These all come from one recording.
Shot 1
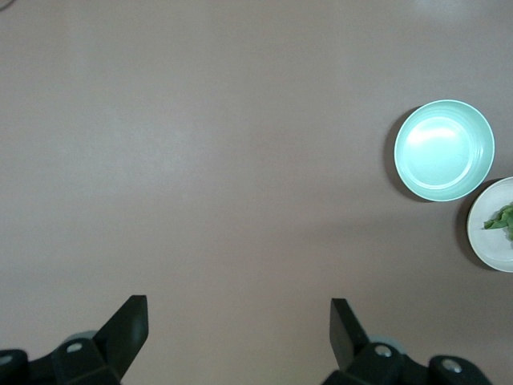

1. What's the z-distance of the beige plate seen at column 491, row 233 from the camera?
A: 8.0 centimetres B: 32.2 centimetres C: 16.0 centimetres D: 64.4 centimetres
D: 64.4 centimetres
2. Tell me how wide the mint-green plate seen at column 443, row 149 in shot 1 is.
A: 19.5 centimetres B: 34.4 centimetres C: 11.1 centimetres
A: 19.5 centimetres
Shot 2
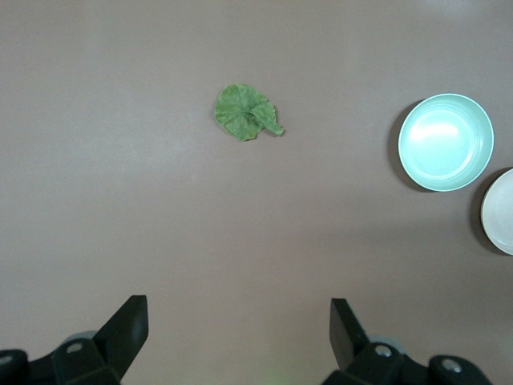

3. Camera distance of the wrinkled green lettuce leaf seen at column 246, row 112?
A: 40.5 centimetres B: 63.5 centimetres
B: 63.5 centimetres
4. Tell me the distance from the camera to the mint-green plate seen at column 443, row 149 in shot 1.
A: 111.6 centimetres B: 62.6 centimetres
B: 62.6 centimetres
